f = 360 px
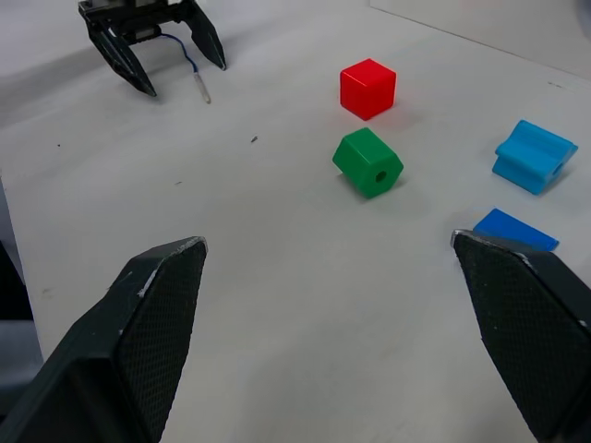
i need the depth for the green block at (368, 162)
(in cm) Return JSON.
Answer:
{"value_cm": 19.5}
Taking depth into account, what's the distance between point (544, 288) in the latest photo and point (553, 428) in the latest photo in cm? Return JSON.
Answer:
{"value_cm": 2.5}
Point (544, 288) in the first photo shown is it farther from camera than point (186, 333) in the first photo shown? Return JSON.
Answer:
{"value": false}
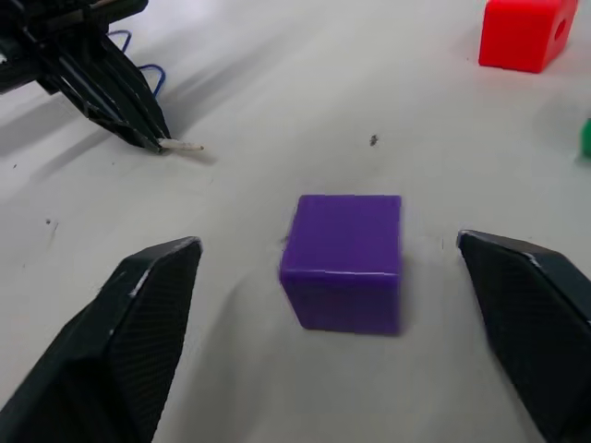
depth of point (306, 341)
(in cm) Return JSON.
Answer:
{"value_cm": 10.4}
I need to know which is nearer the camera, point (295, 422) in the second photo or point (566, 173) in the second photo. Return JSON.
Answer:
{"value": "point (295, 422) in the second photo"}
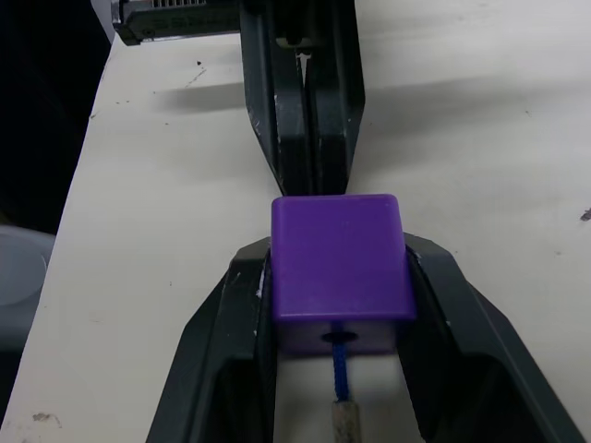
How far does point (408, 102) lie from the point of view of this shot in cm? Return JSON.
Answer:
{"value_cm": 14.1}
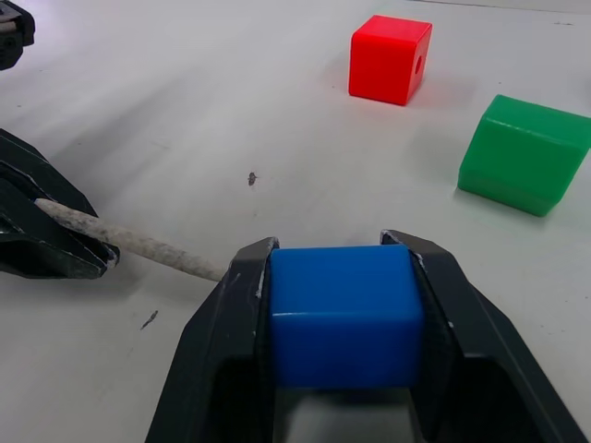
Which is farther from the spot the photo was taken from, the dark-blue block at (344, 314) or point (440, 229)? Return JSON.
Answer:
{"value": "point (440, 229)"}
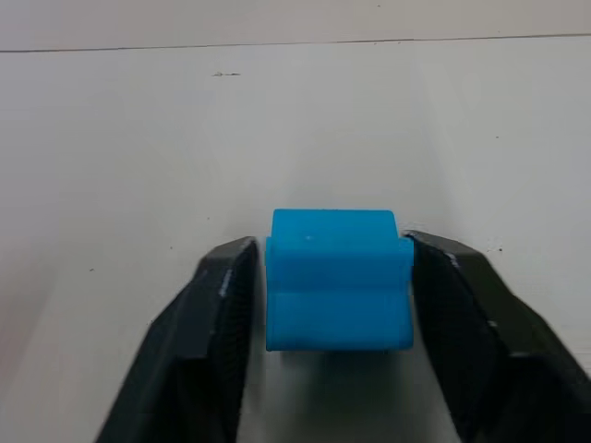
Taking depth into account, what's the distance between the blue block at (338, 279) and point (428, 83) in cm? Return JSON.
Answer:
{"value_cm": 10.6}
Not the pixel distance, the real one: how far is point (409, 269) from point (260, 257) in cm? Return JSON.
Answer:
{"value_cm": 4.7}
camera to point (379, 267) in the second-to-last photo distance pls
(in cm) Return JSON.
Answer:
{"value_cm": 7.3}
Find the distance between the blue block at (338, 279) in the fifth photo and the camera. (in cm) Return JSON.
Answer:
{"value_cm": 7.9}
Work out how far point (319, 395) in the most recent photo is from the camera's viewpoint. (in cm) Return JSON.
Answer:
{"value_cm": 8.6}
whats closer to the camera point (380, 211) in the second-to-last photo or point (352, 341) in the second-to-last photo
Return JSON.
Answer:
{"value": "point (352, 341) in the second-to-last photo"}
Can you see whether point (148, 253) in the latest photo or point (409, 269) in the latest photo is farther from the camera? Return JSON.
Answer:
{"value": "point (148, 253) in the latest photo"}
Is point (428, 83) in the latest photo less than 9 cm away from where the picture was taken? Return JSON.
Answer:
{"value": false}
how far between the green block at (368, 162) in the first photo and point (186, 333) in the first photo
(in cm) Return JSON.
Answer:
{"value_cm": 13.9}
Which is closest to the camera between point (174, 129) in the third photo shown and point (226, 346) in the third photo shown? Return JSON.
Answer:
{"value": "point (226, 346) in the third photo shown"}
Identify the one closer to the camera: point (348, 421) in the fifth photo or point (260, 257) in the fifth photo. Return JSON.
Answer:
{"value": "point (348, 421) in the fifth photo"}
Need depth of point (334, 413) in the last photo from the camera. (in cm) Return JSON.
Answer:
{"value_cm": 8.4}
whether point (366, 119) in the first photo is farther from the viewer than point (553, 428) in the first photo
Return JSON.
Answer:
{"value": true}
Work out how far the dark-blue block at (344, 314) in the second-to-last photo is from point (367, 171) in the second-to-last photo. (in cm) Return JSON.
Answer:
{"value_cm": 8.9}
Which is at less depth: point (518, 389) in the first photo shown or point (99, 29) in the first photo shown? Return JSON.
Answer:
{"value": "point (518, 389) in the first photo shown"}
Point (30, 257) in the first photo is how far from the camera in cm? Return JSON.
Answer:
{"value_cm": 20.8}
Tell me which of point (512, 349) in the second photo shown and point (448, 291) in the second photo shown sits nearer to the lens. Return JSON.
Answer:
{"value": "point (512, 349) in the second photo shown"}
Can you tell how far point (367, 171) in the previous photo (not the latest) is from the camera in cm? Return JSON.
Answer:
{"value_cm": 14.4}
